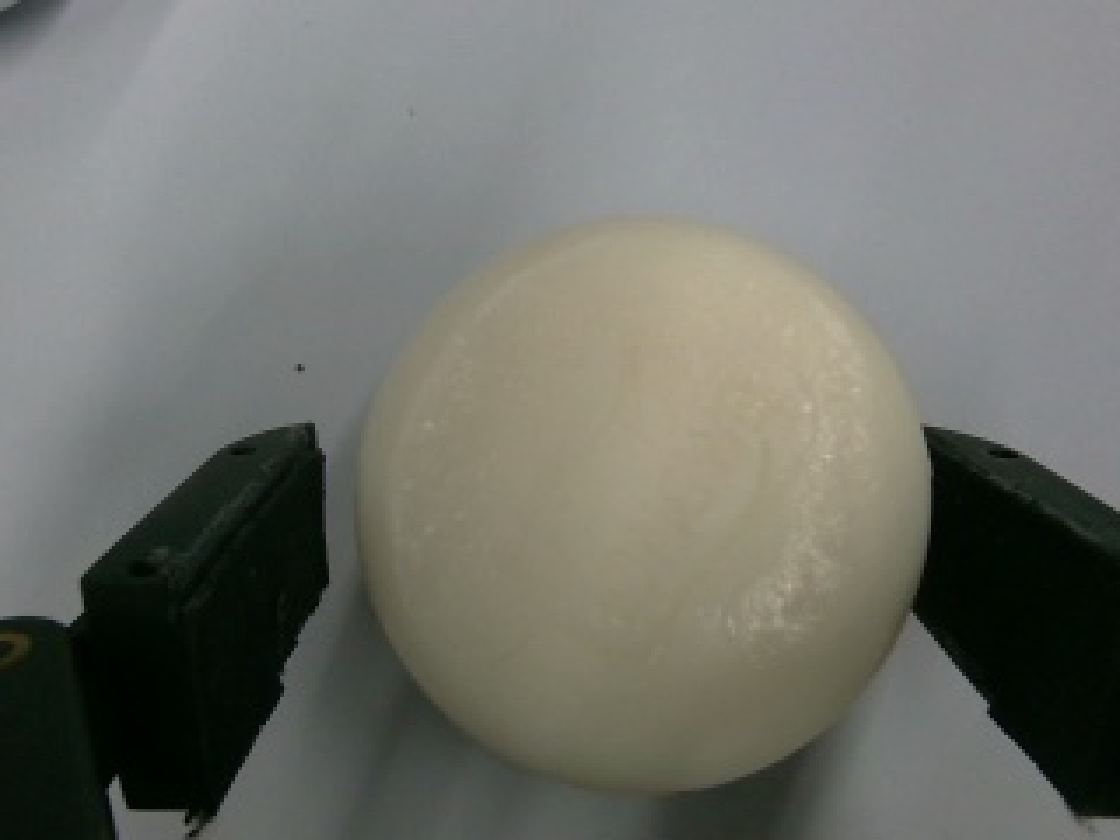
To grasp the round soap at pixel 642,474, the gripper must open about 5.9 centimetres.
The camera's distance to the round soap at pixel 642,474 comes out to 8.0 centimetres.
